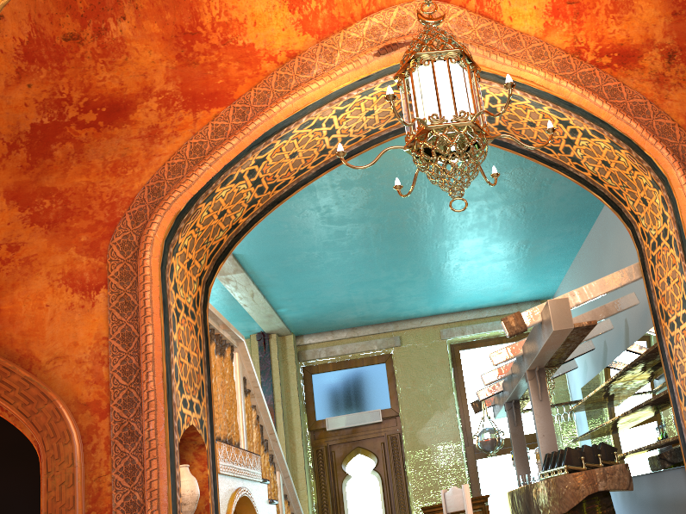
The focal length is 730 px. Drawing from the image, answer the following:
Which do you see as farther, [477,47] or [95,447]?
[477,47]

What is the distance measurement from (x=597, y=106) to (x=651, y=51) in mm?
699

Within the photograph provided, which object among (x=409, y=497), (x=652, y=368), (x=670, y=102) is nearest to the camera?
(x=670, y=102)

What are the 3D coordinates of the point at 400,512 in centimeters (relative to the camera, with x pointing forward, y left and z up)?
(1191, -97, -418)

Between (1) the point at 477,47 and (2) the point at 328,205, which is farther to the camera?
(2) the point at 328,205

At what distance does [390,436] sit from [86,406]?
804 centimetres

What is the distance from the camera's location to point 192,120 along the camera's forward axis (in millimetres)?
5516

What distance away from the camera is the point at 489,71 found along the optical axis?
18.0ft

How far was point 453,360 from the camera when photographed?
1265 cm

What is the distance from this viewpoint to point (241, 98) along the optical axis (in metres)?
5.52

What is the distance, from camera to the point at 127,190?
212 inches

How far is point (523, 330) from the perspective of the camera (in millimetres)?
5978

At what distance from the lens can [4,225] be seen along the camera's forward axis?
5382 mm

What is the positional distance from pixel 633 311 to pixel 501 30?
4.12m

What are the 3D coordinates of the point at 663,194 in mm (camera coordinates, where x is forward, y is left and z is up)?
(5193, -2363, 491)

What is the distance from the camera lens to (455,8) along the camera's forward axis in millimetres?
5414

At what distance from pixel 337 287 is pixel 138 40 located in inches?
220

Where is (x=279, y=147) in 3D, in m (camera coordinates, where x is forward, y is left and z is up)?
(5.79, 0.46, 0.81)

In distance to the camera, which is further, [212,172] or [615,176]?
[615,176]

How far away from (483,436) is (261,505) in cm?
311

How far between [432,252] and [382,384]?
372cm

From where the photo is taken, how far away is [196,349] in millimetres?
5743

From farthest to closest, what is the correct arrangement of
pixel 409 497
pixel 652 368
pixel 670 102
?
pixel 409 497
pixel 652 368
pixel 670 102
